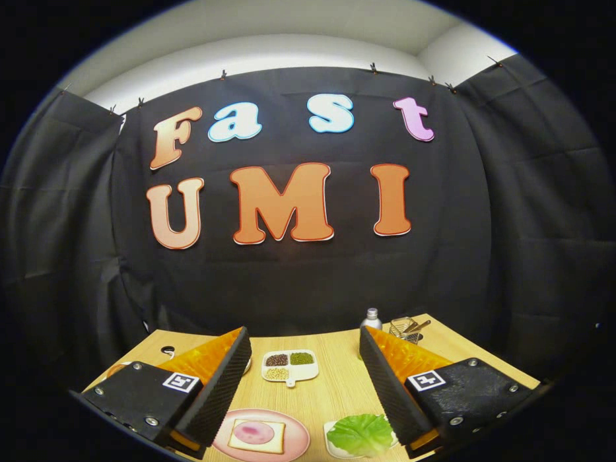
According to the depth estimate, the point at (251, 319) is 0.773 m from the camera.
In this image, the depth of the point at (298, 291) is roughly 0.763 m.
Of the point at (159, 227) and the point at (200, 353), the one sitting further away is the point at (159, 227).
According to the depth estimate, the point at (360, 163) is 0.729 m from the camera.
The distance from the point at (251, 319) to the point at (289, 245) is 0.378 m.
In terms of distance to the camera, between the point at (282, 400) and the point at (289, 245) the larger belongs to the point at (289, 245).
